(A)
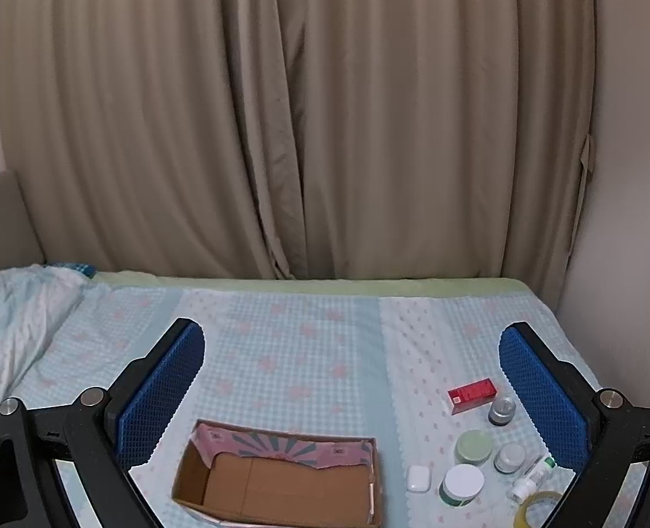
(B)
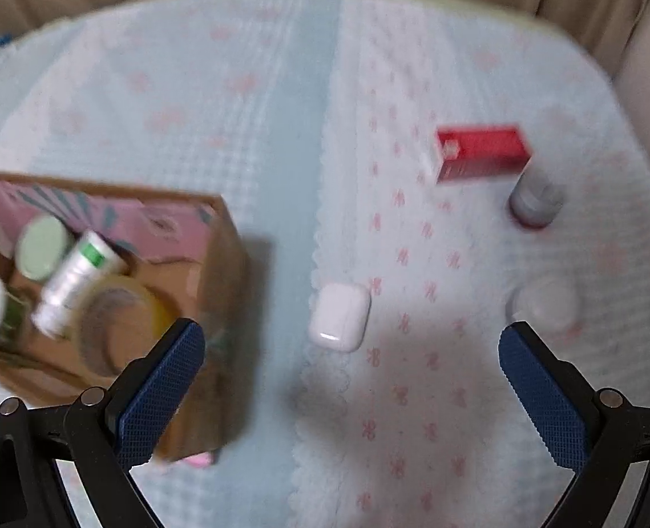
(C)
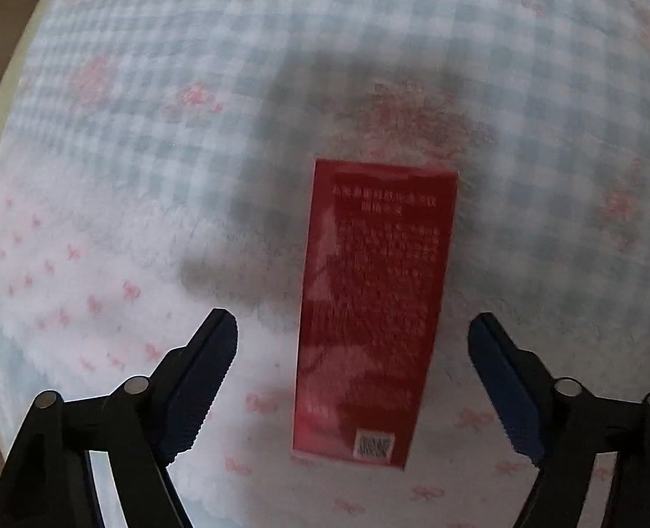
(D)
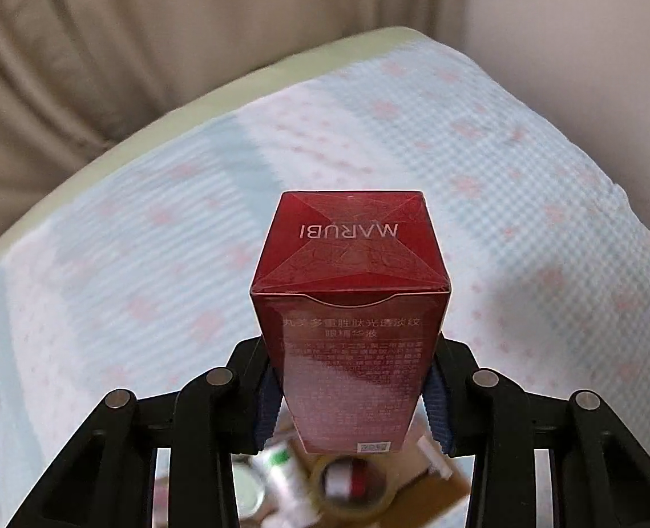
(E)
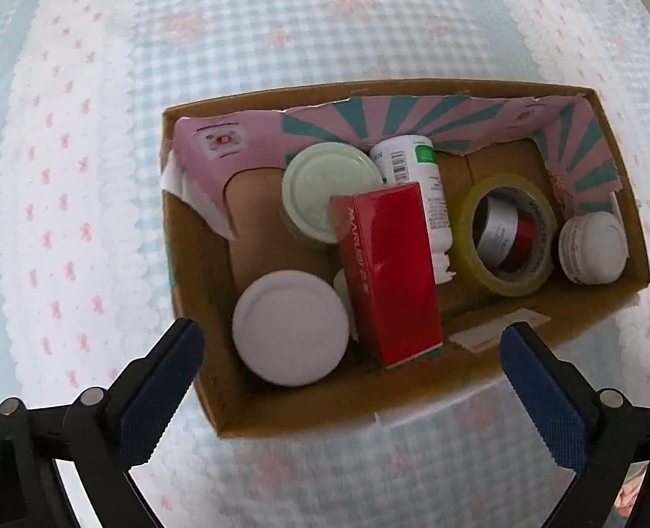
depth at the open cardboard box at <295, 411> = 16.8 centimetres
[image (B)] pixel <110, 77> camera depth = 42.2 centimetres
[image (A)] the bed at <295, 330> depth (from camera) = 84.1 centimetres
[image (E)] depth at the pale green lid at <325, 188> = 21.3 centimetres
